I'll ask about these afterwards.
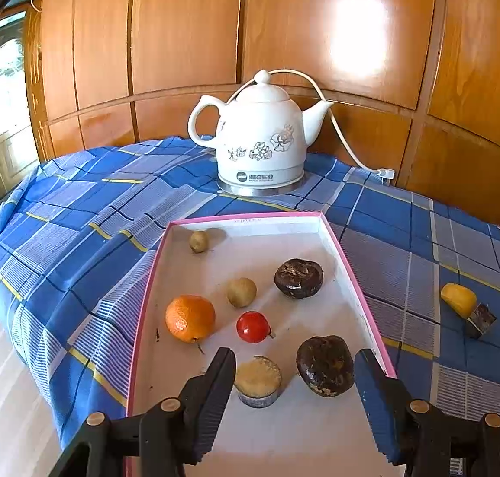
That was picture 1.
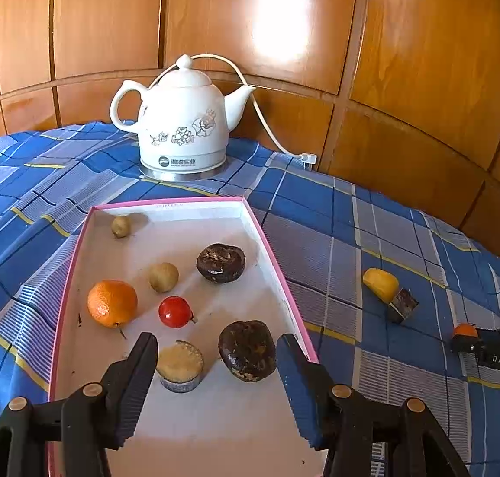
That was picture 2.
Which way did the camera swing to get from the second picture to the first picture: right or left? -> Left.
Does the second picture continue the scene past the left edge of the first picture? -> No.
